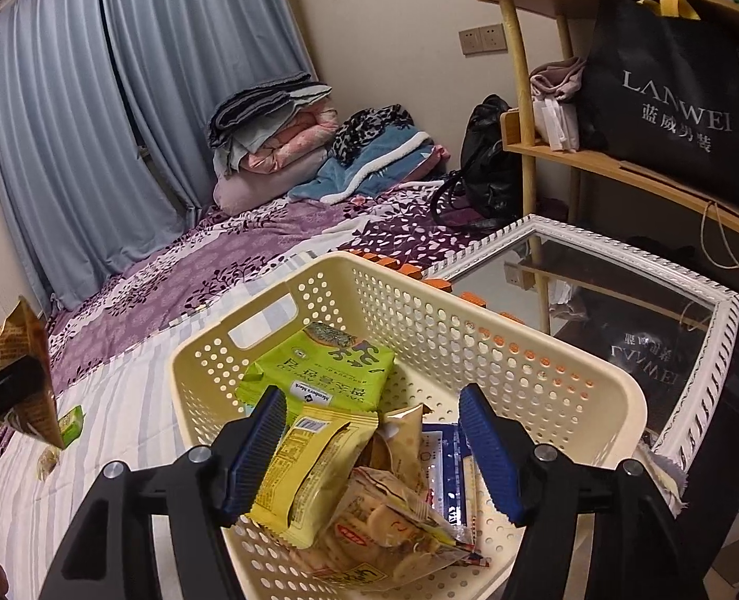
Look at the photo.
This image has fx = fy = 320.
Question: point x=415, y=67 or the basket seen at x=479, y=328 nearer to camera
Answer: The basket seen at x=479, y=328.

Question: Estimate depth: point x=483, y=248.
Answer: 0.478 meters.

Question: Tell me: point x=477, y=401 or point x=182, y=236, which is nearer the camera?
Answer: Point x=477, y=401.

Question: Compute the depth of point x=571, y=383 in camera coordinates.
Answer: 0.146 meters.

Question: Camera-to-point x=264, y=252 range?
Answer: 0.917 meters.

